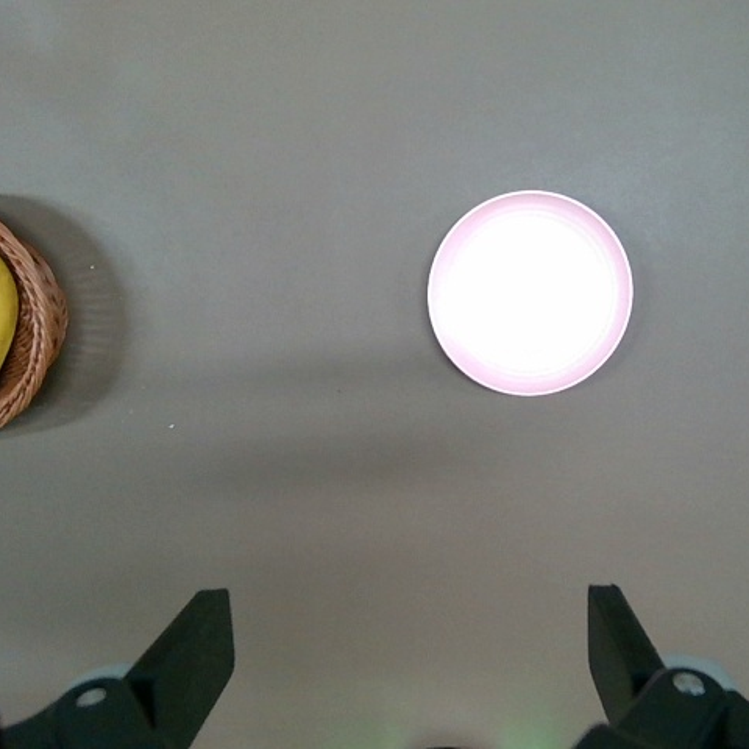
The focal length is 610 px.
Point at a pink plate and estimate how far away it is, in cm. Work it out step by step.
Pixel: (531, 284)
Edges: (457, 365), (602, 220)
Apparent size = sqrt((602 - 457)^2 + (365 - 220)^2) = 205 px
Real size ≈ 19.5 cm
Distance from the camera = focal length * real size / apparent size = 610 * 19.5 / 205 = 58.0 cm
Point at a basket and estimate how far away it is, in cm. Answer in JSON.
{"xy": [42, 323], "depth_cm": 57.1}
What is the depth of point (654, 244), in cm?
58.7
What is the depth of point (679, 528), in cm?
63.3
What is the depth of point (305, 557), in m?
0.667
